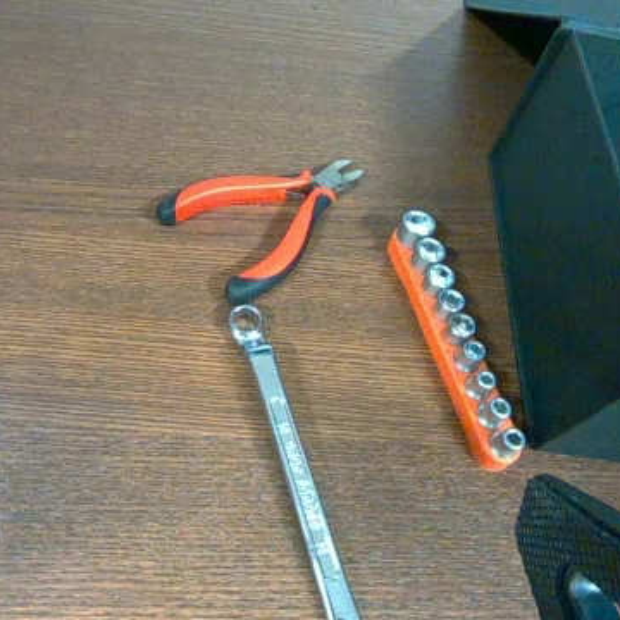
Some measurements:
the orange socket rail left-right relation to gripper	right
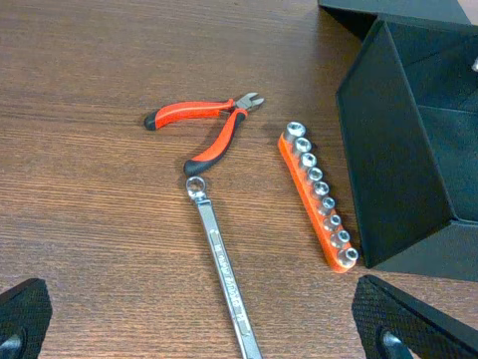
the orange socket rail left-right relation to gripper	right
